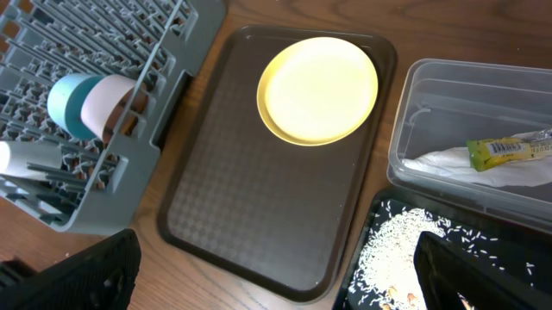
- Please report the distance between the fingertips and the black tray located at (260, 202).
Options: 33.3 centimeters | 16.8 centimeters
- 33.3 centimeters
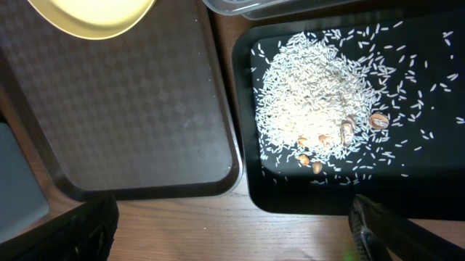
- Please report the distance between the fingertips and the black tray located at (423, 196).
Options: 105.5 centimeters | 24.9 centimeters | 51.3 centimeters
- 24.9 centimeters
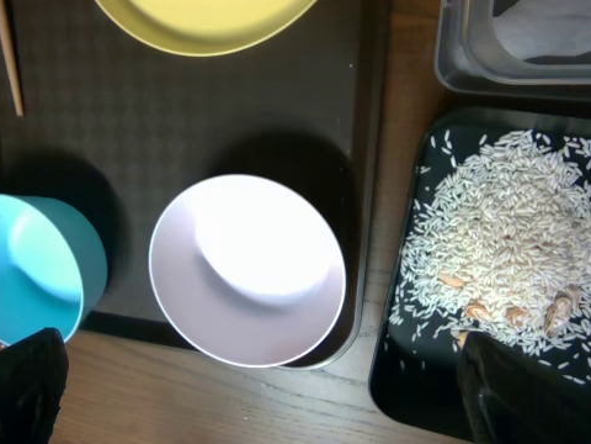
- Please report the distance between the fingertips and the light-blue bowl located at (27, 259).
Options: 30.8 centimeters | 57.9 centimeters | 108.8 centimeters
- 30.8 centimeters
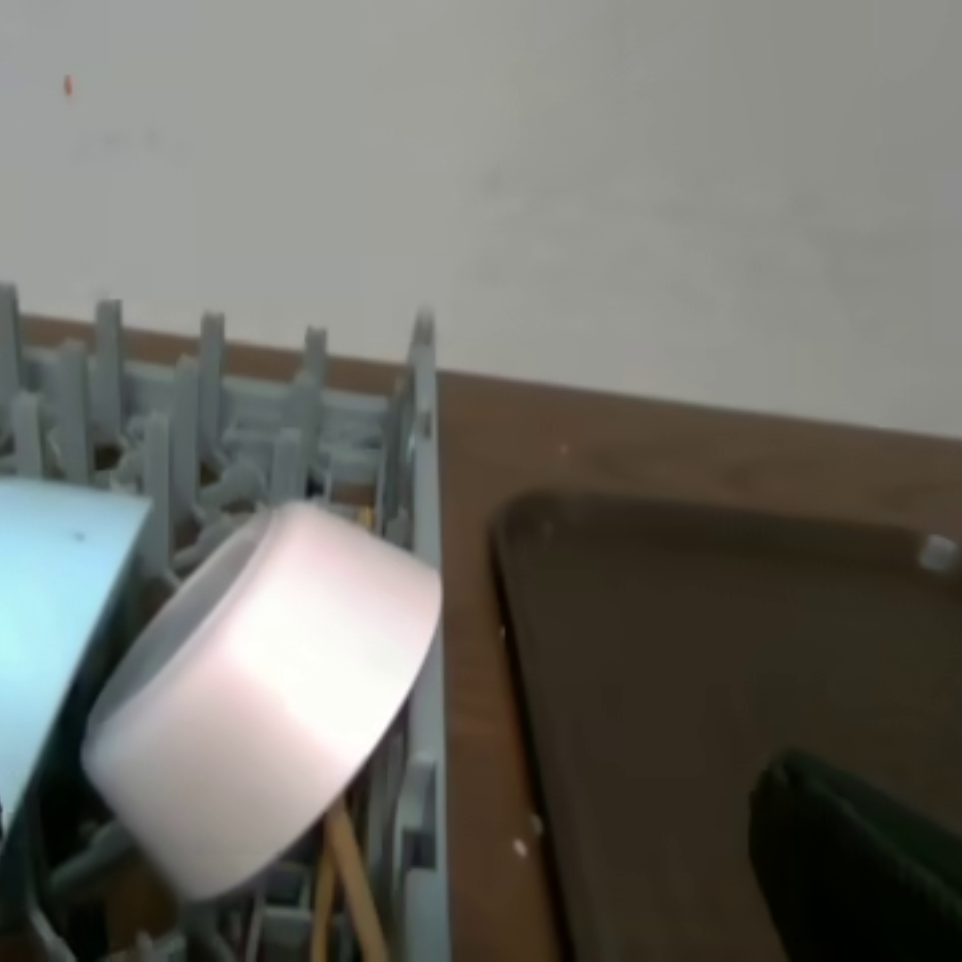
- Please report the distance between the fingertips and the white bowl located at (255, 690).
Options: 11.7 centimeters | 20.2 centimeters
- 11.7 centimeters
